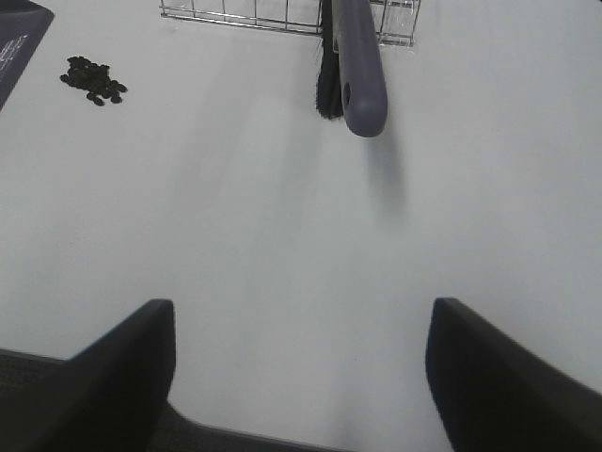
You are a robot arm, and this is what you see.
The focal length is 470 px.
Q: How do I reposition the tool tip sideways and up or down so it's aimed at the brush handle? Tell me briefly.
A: Shift it 4.4 cm right and 4.3 cm up.
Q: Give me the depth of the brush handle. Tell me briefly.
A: Looks like 30.3 cm.
